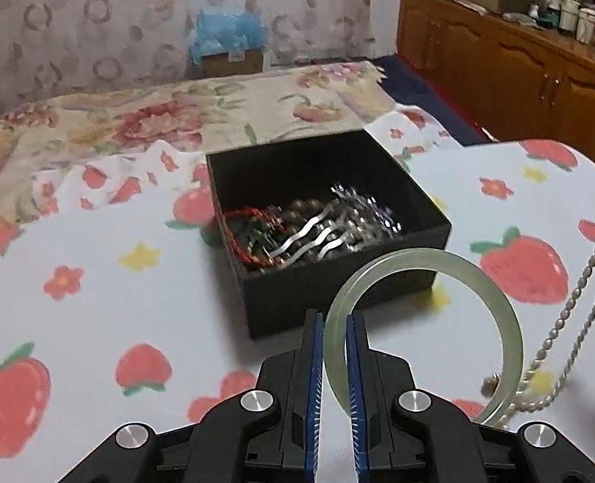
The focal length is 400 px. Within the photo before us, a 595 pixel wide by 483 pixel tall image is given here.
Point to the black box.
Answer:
[335,281]

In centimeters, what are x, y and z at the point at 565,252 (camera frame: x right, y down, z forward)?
(22.6, 1.2, 28.7)

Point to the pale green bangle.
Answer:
[493, 301]

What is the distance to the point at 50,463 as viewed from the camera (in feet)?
0.561

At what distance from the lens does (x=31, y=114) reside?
105.8cm

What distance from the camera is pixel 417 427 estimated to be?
0.241ft

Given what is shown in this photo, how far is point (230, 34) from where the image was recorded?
1782 mm

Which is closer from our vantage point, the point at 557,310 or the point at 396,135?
the point at 557,310

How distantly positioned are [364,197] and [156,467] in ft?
0.779

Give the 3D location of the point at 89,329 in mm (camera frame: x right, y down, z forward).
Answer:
(-140, 60, 241)

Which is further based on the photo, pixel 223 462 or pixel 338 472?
pixel 338 472

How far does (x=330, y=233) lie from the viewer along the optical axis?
274 mm

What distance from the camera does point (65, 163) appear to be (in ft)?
2.965

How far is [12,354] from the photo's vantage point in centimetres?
22.1

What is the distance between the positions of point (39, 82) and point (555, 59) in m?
2.352

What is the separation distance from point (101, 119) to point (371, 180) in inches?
42.91

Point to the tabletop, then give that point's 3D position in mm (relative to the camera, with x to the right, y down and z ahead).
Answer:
(86, 366), at (-134, 79, 221)

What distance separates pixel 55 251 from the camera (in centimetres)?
29.4

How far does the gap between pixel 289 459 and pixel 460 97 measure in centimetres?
199.7
